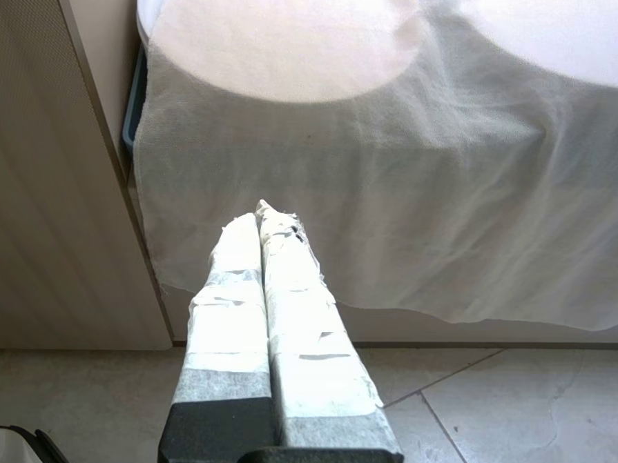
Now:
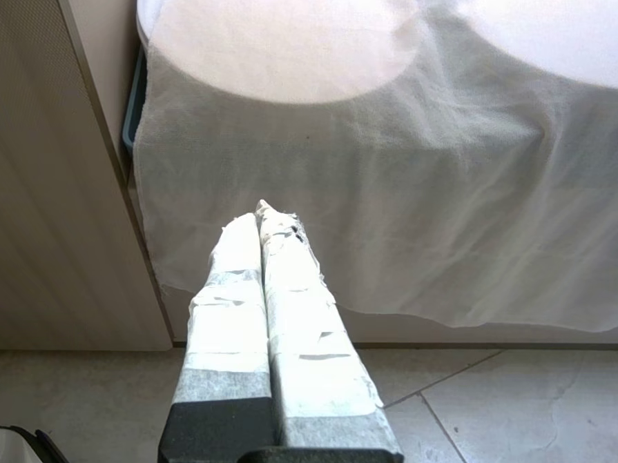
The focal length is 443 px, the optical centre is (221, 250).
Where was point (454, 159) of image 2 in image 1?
[455, 159]
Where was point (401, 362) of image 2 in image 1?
[401, 361]
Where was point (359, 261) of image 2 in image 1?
[359, 261]
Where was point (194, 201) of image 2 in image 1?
[194, 200]
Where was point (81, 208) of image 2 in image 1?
[81, 207]
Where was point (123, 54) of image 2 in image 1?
[124, 53]
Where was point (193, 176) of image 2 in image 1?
[194, 176]
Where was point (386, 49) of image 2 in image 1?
[387, 48]
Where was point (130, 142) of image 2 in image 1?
[130, 141]
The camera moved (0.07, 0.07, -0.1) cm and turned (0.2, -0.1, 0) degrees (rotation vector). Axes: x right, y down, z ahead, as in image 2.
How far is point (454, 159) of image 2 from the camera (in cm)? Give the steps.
In image 1: (455, 159)
Lens distortion: small
With the camera's turn undone = (455, 159) rotated by (-0.2, 0.1, 0) degrees = (456, 161)
Disparity in x = 456 - 454 = 2 px, too small to triangulate
Depth by eye: about 33.3 cm
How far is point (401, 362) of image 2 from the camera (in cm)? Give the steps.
In image 1: (401, 361)
Lens distortion: small
With the camera's turn undone = (401, 361) rotated by (-0.2, 0.1, 0) degrees = (402, 363)
Disparity in x = 402 - 401 = 1 px, too small to triangulate
Depth by eye: about 68.8 cm
